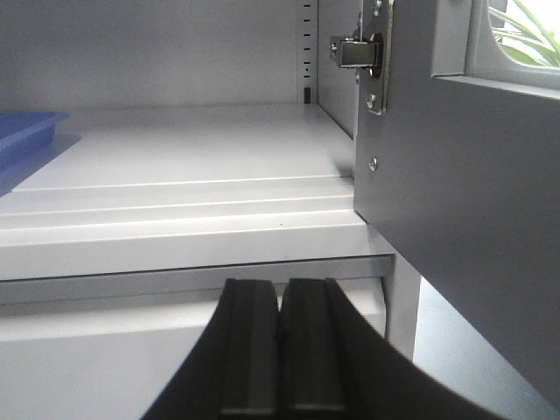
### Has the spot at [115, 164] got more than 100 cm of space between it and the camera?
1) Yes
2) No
2

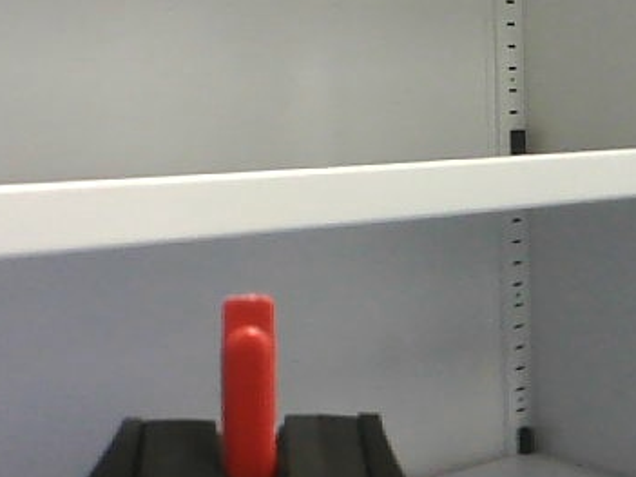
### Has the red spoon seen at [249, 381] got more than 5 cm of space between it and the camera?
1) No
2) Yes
2

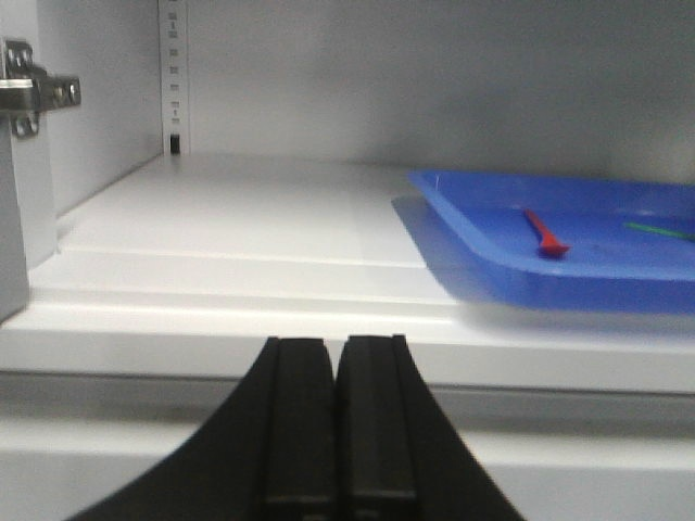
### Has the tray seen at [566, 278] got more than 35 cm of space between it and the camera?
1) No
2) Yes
1

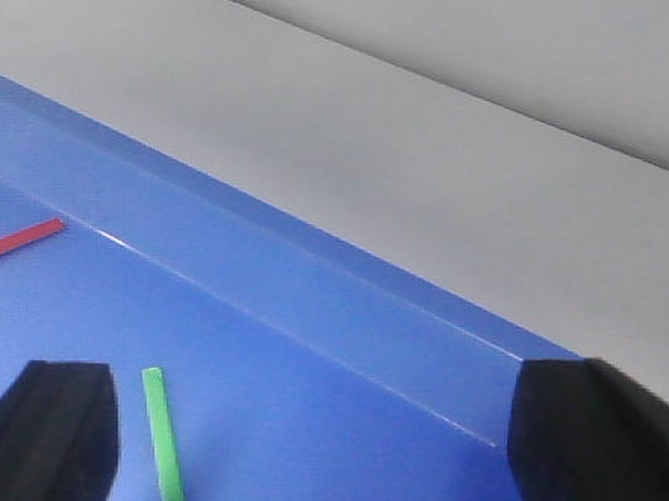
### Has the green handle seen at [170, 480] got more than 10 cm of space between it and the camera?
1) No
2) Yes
2

